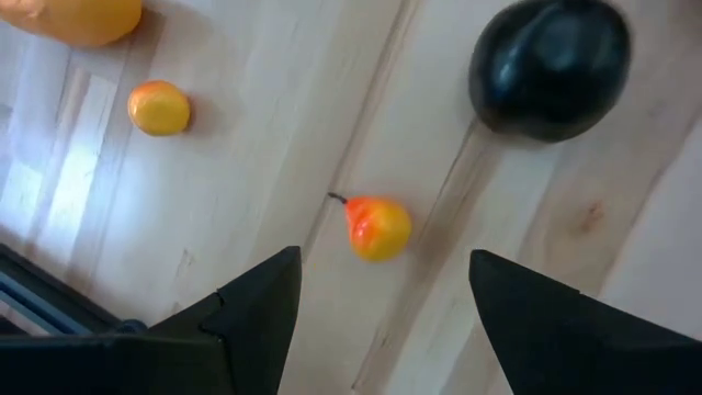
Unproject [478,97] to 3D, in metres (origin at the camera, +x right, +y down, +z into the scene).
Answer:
(0.050, -0.042, 0.142)

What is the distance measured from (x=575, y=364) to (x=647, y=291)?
135 mm

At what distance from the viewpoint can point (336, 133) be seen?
0.194 metres

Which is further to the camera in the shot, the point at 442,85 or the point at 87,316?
the point at 87,316

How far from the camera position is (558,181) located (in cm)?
16.7

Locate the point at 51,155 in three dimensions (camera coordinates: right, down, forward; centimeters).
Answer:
(-21.7, -3.3, 25.1)

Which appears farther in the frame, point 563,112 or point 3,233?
point 3,233

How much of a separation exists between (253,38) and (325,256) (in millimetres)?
131

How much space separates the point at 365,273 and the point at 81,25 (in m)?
0.210

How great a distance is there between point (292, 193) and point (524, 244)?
12.5 centimetres

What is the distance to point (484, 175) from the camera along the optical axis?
17.5 cm

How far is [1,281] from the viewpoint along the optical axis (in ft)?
0.821

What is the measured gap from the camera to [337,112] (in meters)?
0.193

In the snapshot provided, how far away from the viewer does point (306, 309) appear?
206mm

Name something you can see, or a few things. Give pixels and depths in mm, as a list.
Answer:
- black round fruit [551,67]: 124 mm
- small orange ball [159,108]: 201 mm
- small red-orange fruit [377,228]: 166 mm

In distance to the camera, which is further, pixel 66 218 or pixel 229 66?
pixel 66 218

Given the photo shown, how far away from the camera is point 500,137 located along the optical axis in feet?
0.564

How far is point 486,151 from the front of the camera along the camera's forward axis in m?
0.174
